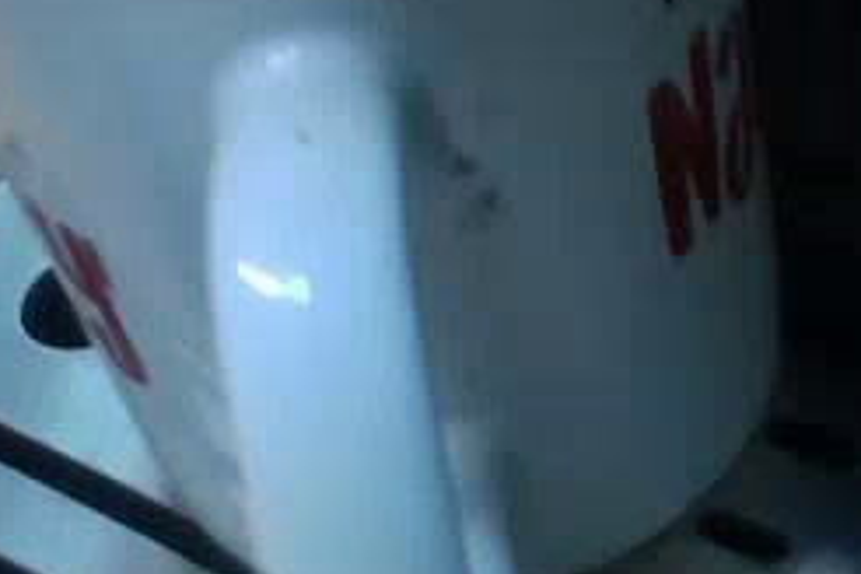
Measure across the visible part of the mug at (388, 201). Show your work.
Real span ≈ 7.6 cm
Opposite edges: (37, 240), (764, 161)
Apparent span = √((764 − 37)² + (240 − 161)²) = 731 px
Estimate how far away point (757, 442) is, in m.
0.25
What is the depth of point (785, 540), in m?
0.24
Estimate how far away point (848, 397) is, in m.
0.26
